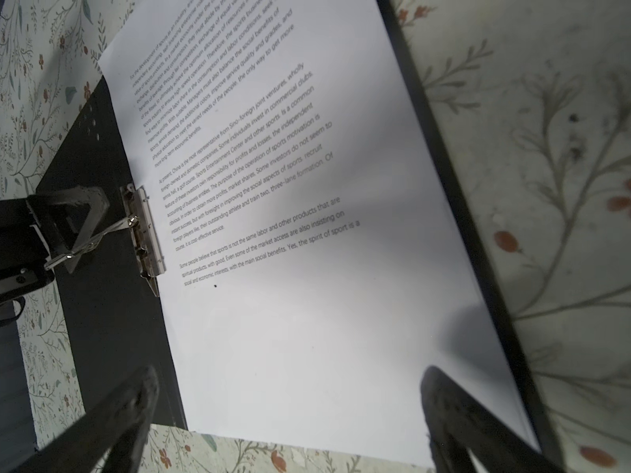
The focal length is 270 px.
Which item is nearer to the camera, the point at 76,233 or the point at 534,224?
the point at 534,224

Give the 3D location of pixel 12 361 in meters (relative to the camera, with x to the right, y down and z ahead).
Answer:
(-0.652, 0.253, 0.513)

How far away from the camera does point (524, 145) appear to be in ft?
0.32

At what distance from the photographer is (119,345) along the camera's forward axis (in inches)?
10.31

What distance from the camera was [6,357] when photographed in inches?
19.90

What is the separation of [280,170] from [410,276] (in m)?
0.08

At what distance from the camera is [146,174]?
0.690 ft

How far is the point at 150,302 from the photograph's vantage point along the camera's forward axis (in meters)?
0.23

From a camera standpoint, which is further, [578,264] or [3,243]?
[3,243]

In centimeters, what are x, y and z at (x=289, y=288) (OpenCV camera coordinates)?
(-1.6, 2.8, 15.2)

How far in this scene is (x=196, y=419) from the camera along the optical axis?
0.694 ft

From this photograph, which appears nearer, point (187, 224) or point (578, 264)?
point (578, 264)

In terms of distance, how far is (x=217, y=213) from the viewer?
0.573 feet

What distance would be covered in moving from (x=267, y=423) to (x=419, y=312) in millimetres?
124

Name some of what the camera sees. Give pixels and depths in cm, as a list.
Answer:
- clip (142,233): 21.3 cm

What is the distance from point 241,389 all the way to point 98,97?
0.925 ft

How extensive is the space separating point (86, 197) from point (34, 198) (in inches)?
2.26

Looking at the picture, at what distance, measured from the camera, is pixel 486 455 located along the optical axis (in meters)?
0.07
